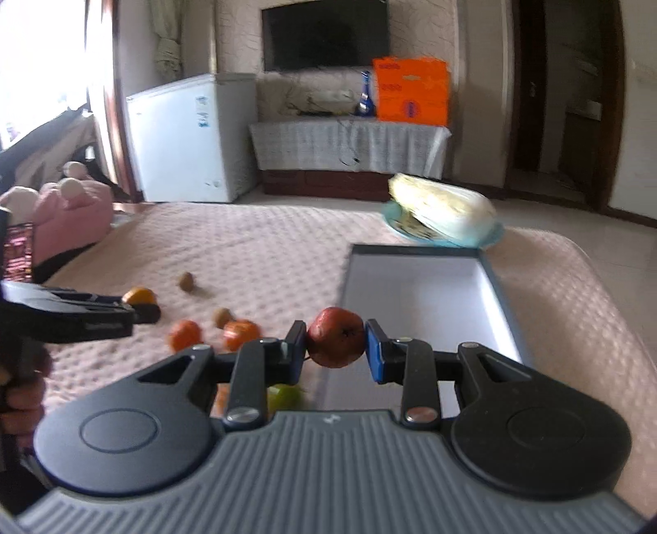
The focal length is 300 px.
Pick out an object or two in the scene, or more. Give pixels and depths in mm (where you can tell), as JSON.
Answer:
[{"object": "red fruit", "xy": [336, 336], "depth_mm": 125}, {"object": "pink plush toy", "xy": [70, 214]}, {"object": "green fruit", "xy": [286, 397], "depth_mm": 219}, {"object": "napa cabbage", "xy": [444, 210], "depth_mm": 434}, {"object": "grey tray", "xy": [427, 288], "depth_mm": 366}, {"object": "blue plate", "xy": [394, 224]}]

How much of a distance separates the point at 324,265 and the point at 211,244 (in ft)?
0.690

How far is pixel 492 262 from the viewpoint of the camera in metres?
0.413

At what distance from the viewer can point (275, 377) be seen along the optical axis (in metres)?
0.091

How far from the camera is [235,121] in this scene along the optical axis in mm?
1805

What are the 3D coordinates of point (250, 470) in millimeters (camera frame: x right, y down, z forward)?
(-14, 36, 40)

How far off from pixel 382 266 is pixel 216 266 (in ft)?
0.795

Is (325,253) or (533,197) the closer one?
(325,253)

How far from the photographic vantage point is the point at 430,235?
0.488 metres

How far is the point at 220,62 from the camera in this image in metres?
2.009

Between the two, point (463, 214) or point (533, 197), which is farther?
point (533, 197)

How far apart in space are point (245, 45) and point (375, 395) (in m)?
2.506

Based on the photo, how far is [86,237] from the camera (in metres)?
0.454

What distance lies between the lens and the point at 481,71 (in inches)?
62.69

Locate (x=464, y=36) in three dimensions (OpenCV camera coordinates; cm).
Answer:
(86.9, -142.6, 150.6)

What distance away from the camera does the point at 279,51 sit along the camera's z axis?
1.833 metres

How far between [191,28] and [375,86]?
168.7cm

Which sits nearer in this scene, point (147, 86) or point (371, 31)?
point (371, 31)
